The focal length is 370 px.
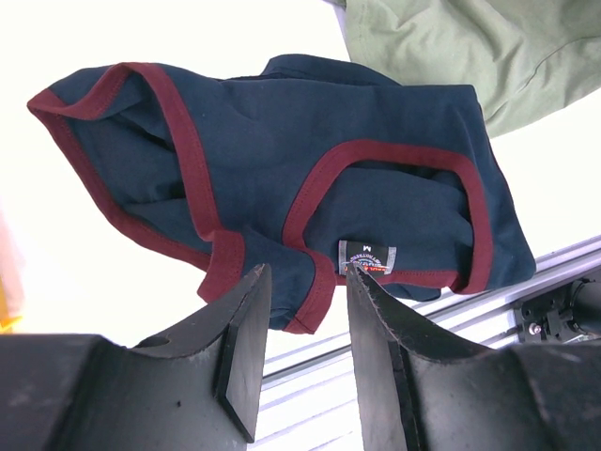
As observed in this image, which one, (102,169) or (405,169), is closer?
(102,169)

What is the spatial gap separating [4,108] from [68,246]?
0.352 ft

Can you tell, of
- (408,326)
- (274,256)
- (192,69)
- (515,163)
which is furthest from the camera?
(515,163)

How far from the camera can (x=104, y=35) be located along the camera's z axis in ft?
0.918

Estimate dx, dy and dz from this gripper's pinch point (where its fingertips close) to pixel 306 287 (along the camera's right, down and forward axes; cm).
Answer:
(0.0, 1.8, 7.0)

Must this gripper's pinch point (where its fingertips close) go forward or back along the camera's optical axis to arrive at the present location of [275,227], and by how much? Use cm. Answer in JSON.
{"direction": "forward", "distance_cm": 10.1}

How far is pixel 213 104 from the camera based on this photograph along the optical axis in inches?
9.86

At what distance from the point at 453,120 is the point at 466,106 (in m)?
0.022

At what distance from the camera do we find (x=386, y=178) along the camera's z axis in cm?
26.8

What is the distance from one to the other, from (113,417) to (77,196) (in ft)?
0.943

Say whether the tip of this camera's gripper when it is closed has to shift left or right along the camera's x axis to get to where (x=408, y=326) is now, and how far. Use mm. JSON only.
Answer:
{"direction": "right", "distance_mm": 23}

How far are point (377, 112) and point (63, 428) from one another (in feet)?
1.014

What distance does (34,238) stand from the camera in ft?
0.882

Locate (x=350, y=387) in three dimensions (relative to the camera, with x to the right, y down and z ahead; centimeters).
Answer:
(4.5, 15.8, 35.8)

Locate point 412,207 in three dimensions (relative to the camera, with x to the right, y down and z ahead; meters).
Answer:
(0.080, -0.014, 0.273)

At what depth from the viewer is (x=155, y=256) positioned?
0.974 feet

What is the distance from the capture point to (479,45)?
0.378 meters

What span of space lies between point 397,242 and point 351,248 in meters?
0.038

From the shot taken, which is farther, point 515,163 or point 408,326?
point 515,163

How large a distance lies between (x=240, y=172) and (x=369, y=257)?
0.108 meters

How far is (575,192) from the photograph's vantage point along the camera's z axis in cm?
45.7

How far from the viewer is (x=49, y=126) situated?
25.2 cm

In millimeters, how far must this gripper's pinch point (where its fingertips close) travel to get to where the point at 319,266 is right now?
72

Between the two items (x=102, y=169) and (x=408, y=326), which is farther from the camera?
(x=102, y=169)

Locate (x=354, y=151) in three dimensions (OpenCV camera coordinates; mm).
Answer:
(37, -56, 278)

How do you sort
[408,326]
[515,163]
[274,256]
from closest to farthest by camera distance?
1. [408,326]
2. [274,256]
3. [515,163]

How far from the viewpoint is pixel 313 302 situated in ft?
0.733
